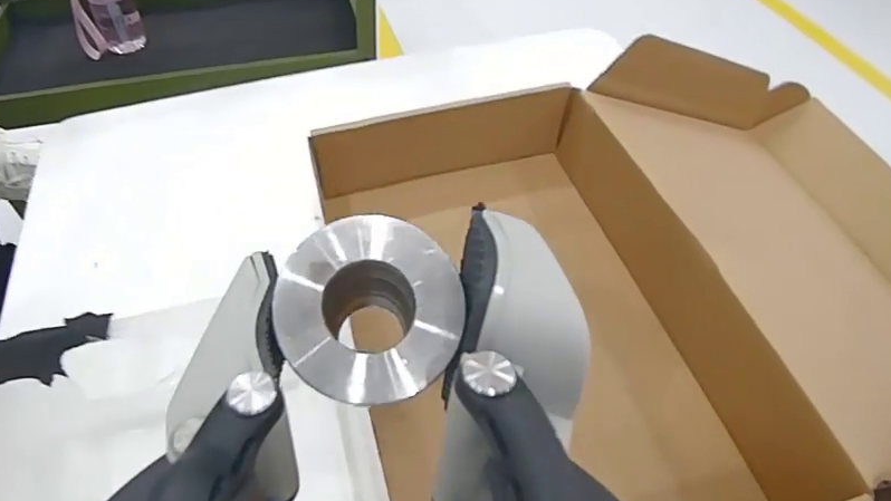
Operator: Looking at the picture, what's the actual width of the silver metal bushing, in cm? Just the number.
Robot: 4.1
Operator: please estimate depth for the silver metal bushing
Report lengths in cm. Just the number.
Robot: 11.4
